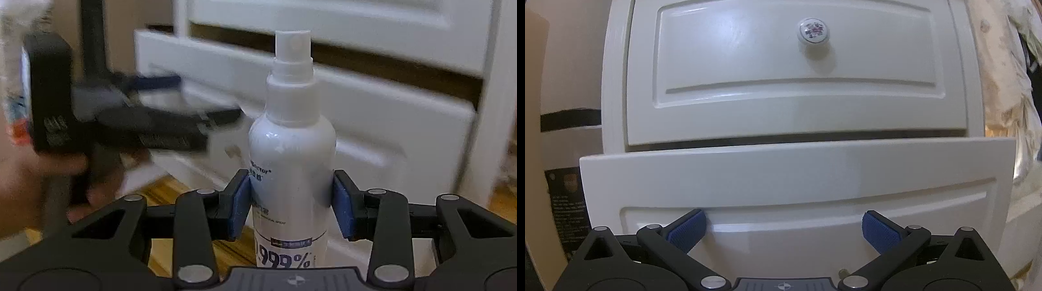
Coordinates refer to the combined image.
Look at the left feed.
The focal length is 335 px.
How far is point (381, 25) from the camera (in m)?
0.30
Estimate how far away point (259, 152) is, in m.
0.11
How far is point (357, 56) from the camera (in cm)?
33.9
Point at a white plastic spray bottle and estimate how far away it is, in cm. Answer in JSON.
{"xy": [292, 135], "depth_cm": 10.7}
